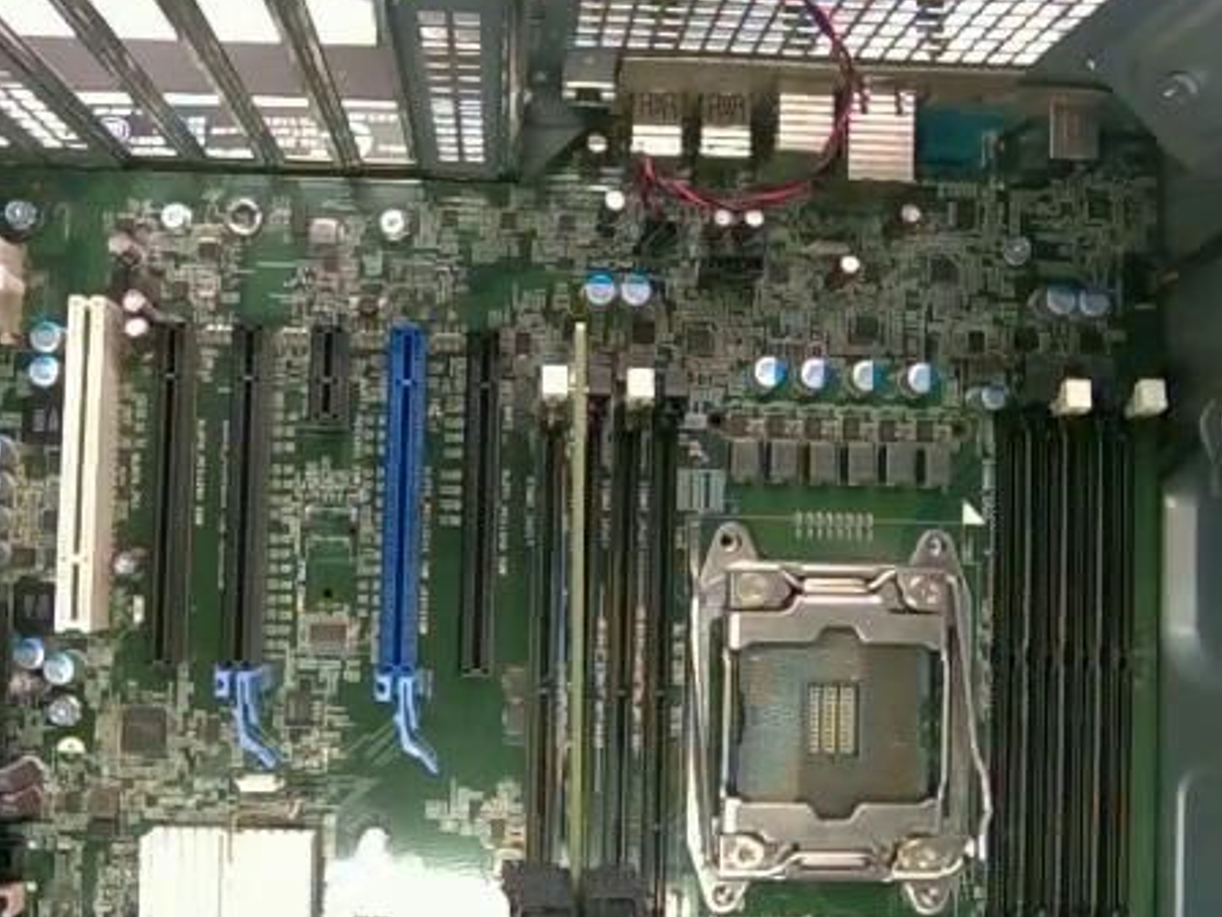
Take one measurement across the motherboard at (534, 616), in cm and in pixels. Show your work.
Actual size ≈ 30.7 cm
Edge pixels: (15, 616), (1152, 616)
Apparent size = 1152 - 15 = 1137 px
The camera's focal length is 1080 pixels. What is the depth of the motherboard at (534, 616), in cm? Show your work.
Depth = focal length · actual size / apparent size = 1080 · 30.7 / 1137 = 29.2 cm
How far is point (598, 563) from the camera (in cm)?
28.9
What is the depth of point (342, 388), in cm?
28.7
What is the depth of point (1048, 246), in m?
0.298
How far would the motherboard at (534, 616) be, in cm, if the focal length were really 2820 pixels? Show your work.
Depth = focal length · actual size / apparent size = 2820 · 30.7 / 1137 = 76.1 cm
